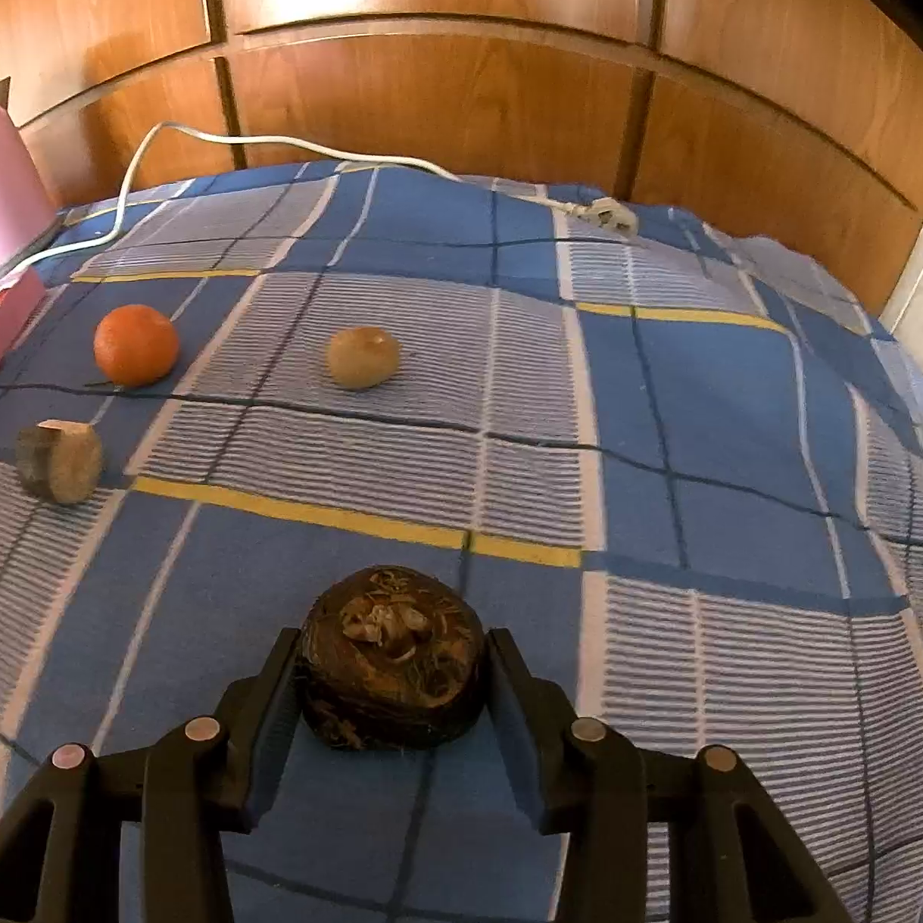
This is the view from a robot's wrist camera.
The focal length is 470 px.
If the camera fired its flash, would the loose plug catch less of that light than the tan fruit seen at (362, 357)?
Yes.

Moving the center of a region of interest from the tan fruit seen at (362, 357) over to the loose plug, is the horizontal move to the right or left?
Right.

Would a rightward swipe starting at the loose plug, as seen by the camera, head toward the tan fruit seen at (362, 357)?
No.

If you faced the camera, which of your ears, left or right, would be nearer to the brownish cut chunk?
Right.

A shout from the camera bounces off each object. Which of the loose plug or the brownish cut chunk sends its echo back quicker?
The brownish cut chunk.

